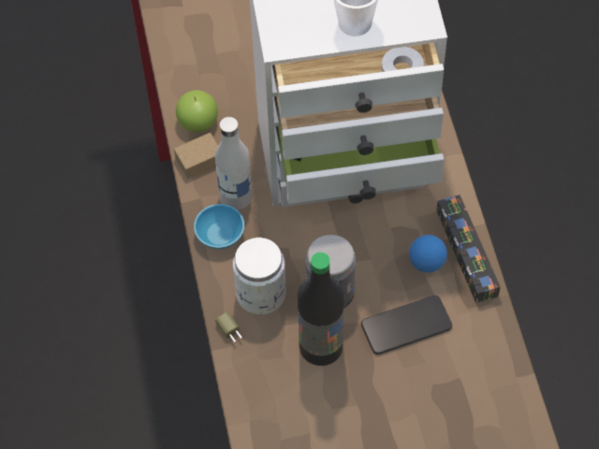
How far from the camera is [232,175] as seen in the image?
2608mm

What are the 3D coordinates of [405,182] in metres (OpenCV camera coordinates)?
(0.179, -0.070, 2.500)

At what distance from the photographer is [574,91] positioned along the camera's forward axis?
3.988 metres

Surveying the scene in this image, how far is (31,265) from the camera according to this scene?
3.739 metres

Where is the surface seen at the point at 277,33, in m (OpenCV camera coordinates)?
(-0.035, -0.305, 2.366)

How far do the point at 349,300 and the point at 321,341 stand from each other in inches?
5.72

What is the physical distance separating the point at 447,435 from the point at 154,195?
155.7 cm

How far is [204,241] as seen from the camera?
265.8cm

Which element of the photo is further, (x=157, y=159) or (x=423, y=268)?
(x=157, y=159)

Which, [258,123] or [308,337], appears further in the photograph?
[258,123]

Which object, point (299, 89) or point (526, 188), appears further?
point (526, 188)

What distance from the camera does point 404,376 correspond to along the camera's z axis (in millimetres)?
2533

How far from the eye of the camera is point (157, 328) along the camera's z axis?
3.642 m

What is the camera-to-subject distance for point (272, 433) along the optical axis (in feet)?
8.146

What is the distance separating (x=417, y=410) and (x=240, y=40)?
2.782 ft

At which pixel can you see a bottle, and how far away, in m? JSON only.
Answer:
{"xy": [320, 313], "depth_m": 2.383}

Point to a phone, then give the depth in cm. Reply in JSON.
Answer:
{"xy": [406, 325], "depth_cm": 257.4}

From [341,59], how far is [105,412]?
1.409 meters

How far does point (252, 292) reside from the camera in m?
2.524
